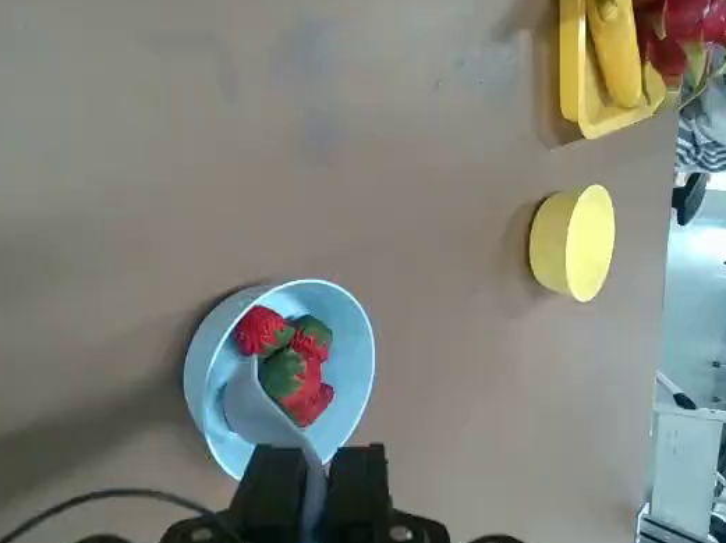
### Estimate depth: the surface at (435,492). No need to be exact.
496 millimeters

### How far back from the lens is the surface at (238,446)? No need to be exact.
306 millimeters

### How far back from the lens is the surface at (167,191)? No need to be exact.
281 millimeters

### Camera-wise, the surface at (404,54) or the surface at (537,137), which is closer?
the surface at (404,54)

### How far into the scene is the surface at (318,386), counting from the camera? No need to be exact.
320 millimeters

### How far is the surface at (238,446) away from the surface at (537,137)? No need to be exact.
410 millimeters

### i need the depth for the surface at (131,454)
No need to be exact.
282 millimeters

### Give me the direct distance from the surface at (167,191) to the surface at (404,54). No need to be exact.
206 millimeters

